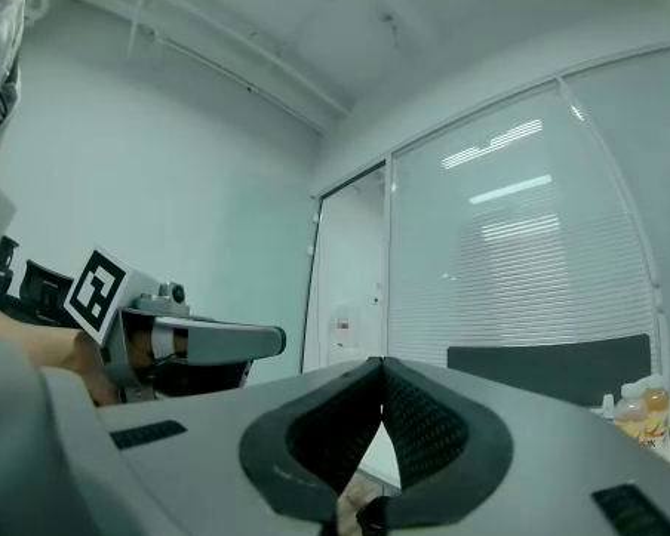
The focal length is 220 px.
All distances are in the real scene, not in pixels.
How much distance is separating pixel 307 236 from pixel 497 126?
1826mm

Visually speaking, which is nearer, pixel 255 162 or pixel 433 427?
pixel 433 427

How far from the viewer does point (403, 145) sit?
1.485 m

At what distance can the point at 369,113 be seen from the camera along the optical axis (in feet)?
6.628

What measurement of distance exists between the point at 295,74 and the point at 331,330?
2805 millimetres

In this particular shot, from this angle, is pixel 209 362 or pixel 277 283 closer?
pixel 209 362

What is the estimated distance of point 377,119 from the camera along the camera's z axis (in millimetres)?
1869

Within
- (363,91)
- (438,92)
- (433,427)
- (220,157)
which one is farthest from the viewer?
(363,91)

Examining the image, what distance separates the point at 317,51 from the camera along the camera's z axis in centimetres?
183.7

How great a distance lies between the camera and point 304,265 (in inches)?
84.10

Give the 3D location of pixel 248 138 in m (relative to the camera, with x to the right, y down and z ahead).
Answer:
(-0.945, -1.310, 2.093)

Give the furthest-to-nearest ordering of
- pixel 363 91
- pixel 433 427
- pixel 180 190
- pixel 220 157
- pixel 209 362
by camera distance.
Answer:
pixel 363 91, pixel 220 157, pixel 180 190, pixel 209 362, pixel 433 427

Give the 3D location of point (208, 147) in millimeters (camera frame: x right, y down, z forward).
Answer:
(-1235, -1093, 1863)

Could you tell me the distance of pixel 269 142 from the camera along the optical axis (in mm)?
2223

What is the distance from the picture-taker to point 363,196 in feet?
6.671

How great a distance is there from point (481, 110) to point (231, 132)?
224.7 cm

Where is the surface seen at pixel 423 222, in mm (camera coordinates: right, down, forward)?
(520, -268, 1236)

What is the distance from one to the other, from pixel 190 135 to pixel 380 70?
2087 mm

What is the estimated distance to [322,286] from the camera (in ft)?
7.094

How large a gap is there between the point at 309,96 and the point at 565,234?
9.789ft

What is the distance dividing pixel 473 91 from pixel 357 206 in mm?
1411

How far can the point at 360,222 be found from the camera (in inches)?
82.39

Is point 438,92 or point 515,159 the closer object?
point 515,159
